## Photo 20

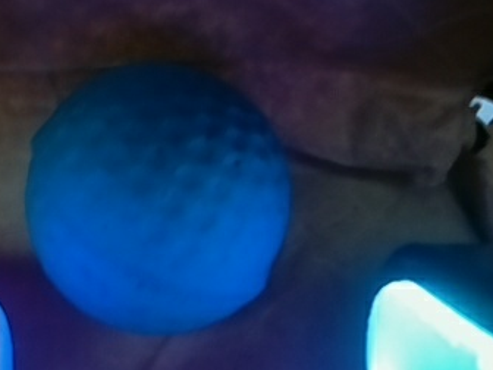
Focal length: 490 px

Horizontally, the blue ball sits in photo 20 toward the left.
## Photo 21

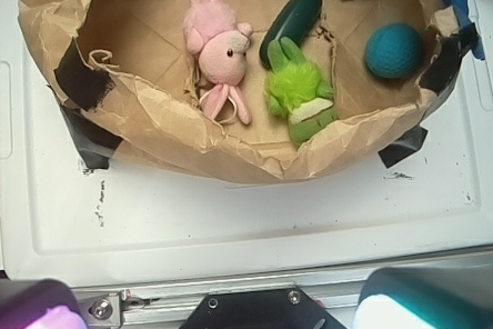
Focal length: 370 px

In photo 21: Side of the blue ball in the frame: right.
